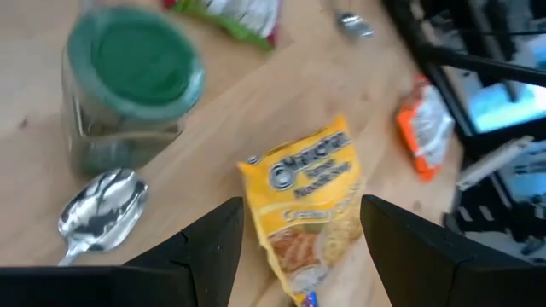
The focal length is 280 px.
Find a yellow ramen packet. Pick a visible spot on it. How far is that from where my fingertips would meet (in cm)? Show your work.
Where the fingertips would meet: at (300, 204), depth ≈ 11.0 cm
Yellow ramen packet: at (304, 178), depth ≈ 22.4 cm
Forward = object depth − fingertip depth = 22.4 − 11.0 = 11.4 cm
Right of the fingertips ≈ 1.3 cm
Down from the fingertips ≈ -0.1 cm
Total distance = √(forward² + right² + down²) = √(11.4² + 1.3² + (-0.1)²) = 11.5 cm
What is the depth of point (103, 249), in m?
0.164
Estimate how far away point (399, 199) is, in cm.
37.8
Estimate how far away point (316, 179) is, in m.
0.230
